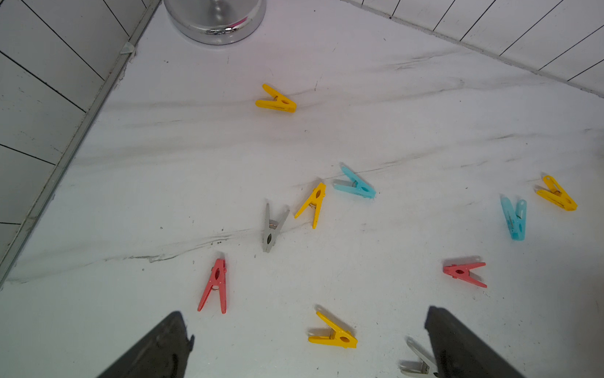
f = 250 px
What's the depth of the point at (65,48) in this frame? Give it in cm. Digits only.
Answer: 29.9
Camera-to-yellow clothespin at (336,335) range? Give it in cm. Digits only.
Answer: 29.0
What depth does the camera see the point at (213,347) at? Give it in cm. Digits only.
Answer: 28.1
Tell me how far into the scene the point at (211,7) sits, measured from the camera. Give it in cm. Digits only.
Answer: 34.8
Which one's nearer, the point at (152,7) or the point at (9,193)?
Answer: point at (9,193)
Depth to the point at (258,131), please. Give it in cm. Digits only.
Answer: 33.7
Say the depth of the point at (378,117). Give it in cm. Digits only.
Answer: 36.5
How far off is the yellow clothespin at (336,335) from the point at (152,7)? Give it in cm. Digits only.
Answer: 53.7
